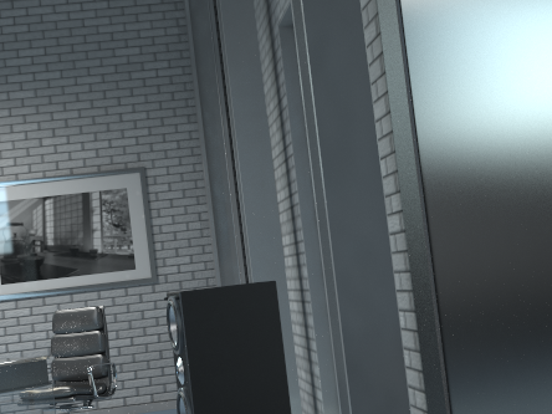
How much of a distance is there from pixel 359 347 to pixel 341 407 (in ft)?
1.01

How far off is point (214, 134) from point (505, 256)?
8.65 metres

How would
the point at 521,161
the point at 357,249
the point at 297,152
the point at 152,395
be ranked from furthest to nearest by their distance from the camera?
the point at 152,395
the point at 297,152
the point at 357,249
the point at 521,161

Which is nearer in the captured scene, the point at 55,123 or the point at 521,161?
the point at 521,161

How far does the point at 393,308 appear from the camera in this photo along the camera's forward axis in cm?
374

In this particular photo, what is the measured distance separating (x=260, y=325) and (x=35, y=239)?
23.1ft

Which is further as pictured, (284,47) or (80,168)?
(80,168)

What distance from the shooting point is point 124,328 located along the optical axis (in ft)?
31.0

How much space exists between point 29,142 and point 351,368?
6338mm

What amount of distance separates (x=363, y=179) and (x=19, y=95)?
632 centimetres

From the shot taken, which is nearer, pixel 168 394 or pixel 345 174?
pixel 345 174

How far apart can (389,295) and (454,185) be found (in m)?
2.79

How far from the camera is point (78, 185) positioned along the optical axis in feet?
31.1

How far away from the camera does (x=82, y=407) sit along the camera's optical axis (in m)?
7.64

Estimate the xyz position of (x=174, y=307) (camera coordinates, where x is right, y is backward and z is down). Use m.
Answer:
(-0.24, -2.64, 0.24)

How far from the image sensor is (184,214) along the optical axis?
378 inches

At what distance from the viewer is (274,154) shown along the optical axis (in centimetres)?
722

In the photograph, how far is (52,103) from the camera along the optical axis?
9522mm

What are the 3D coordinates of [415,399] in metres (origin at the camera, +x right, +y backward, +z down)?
(0.51, -4.05, 0.71)

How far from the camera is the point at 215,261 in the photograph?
929 centimetres

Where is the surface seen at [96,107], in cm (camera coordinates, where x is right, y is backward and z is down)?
(-156, -957, -86)

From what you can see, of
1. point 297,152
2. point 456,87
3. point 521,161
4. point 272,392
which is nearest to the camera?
point 521,161

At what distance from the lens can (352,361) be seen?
3707mm
